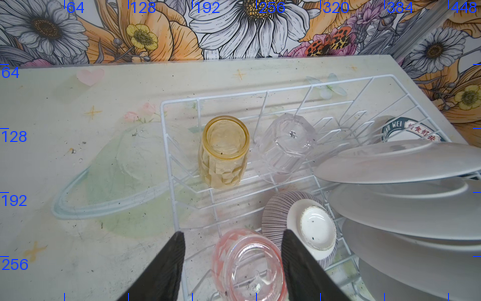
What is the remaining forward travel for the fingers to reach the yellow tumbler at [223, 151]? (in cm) roughly 12.2 centimeters
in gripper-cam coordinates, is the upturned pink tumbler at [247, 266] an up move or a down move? down
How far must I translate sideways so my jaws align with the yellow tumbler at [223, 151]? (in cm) left by 1.1 centimeters
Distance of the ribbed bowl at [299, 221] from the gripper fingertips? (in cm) roughly 15.3 centimeters
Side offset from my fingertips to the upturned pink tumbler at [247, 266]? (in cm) right by 1.4 centimeters
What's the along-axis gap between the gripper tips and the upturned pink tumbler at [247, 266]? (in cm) roughly 3.4 centimeters
